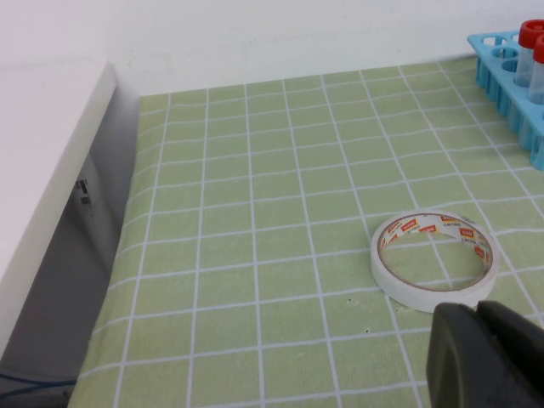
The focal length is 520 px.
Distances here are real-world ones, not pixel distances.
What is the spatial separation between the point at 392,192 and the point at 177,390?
268mm

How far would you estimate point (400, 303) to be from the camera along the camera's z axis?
1.280 feet

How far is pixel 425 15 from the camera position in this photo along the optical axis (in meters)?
0.66

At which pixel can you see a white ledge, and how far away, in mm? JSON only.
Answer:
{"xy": [42, 171], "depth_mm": 474}

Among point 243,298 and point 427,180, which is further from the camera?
point 427,180

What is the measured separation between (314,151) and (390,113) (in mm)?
115

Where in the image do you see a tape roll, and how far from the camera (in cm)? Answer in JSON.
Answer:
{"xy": [433, 259], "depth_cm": 42.3}

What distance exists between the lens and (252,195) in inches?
20.19

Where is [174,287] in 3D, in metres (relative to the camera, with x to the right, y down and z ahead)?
(-0.081, 0.064, 0.424)

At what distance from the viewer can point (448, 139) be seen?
557 millimetres

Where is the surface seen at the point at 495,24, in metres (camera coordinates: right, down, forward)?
(0.284, -0.239, 0.671)

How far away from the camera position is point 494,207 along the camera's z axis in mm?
466

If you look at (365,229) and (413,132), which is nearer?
(365,229)

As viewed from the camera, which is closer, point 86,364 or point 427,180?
point 86,364

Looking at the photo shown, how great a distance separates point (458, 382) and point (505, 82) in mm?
526

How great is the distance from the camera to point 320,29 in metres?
0.66

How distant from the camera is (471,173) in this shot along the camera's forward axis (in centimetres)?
50.8

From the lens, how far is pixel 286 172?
53.9cm

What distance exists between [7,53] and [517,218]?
2.019 ft
